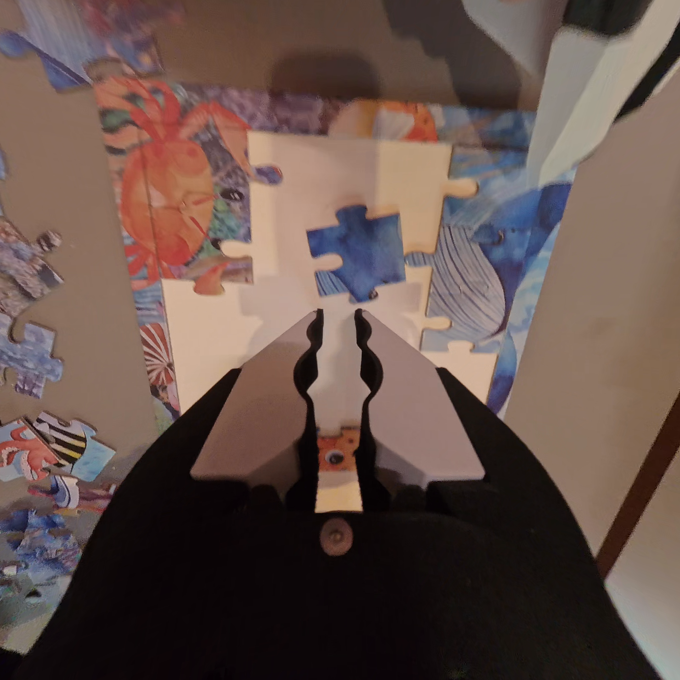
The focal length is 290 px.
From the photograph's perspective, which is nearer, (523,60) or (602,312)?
(523,60)

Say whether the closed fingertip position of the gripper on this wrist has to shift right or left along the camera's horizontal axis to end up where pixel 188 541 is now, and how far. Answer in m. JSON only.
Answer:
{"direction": "left", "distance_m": 0.026}

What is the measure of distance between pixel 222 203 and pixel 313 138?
0.171ft

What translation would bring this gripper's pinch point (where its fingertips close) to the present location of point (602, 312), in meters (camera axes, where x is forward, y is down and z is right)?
(0.008, -0.001, 0.147)

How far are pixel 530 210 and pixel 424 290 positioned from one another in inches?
2.48

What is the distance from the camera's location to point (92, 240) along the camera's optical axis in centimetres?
14.1

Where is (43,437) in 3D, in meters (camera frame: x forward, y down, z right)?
(0.178, 0.061, -0.185)

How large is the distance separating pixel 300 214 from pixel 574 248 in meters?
0.14

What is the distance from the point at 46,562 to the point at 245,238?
28.4 centimetres

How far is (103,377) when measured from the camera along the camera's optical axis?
16.6 centimetres

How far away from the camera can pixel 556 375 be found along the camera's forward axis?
0.17m

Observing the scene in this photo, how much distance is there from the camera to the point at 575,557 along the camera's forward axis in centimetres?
5.1

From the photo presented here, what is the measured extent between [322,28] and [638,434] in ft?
0.95

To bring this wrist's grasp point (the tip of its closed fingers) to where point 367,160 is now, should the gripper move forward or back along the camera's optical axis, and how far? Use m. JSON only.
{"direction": "back", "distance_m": 0.019}

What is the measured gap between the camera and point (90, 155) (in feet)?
0.42

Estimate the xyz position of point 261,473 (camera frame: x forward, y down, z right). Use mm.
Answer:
(64, 30, -18)

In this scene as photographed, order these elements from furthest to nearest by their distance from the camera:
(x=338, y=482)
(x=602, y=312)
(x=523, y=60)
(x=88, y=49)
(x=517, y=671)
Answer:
1. (x=338, y=482)
2. (x=602, y=312)
3. (x=88, y=49)
4. (x=523, y=60)
5. (x=517, y=671)

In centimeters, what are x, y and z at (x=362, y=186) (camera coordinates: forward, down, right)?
(13.7, -7.4, 1.1)

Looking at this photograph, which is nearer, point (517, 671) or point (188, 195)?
point (517, 671)

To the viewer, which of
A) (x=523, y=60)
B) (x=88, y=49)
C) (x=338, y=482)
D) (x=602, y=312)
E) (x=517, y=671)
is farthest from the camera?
(x=338, y=482)

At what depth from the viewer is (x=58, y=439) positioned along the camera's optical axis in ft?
0.58

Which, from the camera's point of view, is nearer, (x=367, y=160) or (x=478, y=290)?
(x=367, y=160)

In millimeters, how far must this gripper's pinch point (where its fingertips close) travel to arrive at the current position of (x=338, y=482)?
121

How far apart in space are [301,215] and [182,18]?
0.09 m

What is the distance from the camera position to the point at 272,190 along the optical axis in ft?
0.45

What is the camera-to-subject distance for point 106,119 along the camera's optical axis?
125mm

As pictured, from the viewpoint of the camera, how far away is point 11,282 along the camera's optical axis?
5.73 inches
